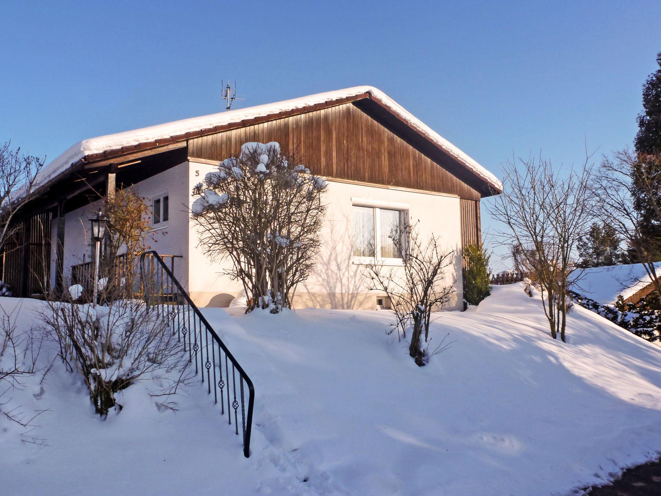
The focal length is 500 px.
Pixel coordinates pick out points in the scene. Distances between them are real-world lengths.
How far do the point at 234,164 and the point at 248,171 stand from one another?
27 cm

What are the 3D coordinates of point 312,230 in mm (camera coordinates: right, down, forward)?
(-285, -285, 8016)

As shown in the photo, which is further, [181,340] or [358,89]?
[358,89]

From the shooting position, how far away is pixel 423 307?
731cm

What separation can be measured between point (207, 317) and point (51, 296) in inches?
83.2

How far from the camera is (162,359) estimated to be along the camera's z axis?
527 cm

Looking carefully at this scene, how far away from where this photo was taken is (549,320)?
979 cm

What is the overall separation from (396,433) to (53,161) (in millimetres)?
8855

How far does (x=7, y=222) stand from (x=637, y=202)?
22.6 metres

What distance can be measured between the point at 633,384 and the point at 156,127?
929 cm

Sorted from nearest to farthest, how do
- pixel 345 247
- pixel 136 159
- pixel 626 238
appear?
pixel 136 159 → pixel 345 247 → pixel 626 238

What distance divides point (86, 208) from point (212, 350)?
9378 mm

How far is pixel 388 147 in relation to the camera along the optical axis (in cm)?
1352

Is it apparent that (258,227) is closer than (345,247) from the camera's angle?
Yes

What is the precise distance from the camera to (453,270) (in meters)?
14.2

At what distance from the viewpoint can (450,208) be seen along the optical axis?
47.1ft

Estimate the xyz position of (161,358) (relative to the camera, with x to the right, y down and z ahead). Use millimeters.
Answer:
(-1763, 1157, 5262)

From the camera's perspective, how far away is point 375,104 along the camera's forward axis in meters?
13.2

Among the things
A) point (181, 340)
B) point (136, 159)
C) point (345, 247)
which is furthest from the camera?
point (345, 247)

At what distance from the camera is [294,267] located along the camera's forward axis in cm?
811

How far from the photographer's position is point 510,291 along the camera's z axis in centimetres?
1380

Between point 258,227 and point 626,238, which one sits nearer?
point 258,227

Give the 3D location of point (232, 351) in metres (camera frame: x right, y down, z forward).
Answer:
(-1.17, 1.23, 6.02)
